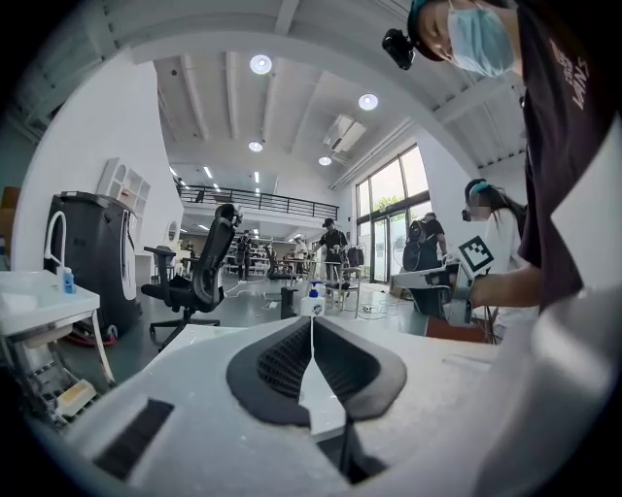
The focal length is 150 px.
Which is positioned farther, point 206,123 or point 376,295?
point 206,123

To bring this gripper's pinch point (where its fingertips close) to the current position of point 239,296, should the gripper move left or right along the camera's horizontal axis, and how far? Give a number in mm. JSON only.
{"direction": "left", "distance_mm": 1336}

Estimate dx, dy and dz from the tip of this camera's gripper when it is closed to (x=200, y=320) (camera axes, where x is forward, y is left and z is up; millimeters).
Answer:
(945, 999, -630)

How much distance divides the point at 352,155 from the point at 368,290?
18.199 ft

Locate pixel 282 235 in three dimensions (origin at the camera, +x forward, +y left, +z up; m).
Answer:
(7.571, 1.491, 0.509)

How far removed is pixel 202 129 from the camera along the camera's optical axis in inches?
166.64

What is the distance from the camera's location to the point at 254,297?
253.8 centimetres

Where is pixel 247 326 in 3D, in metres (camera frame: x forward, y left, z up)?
(1.378, 0.676, -0.871)

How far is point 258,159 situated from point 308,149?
236.4 centimetres

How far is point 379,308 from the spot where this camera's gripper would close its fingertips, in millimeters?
2628

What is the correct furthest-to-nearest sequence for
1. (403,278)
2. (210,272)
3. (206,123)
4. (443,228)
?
(206,123)
(443,228)
(210,272)
(403,278)

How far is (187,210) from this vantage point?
498.2cm

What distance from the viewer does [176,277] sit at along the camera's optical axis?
101.6 centimetres

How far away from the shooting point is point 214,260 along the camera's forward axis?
1070mm

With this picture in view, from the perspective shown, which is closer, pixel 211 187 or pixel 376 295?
pixel 376 295

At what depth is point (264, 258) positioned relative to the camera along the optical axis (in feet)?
19.865

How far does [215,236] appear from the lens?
36.06 inches

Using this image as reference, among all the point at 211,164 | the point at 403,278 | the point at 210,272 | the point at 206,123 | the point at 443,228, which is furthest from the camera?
the point at 211,164

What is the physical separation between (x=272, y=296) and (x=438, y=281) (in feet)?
9.428

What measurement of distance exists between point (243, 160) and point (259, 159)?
0.718 metres

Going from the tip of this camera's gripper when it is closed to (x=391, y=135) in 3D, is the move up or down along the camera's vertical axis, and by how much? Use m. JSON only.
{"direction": "up", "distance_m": 3.519}

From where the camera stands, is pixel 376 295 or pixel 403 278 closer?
pixel 403 278

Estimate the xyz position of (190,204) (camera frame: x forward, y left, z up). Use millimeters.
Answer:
(4984, 4954, 1690)

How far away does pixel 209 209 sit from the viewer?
528.5 cm

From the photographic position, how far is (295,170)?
21.691 feet

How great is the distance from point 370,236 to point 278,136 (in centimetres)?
574.5

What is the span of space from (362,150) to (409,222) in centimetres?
346.7
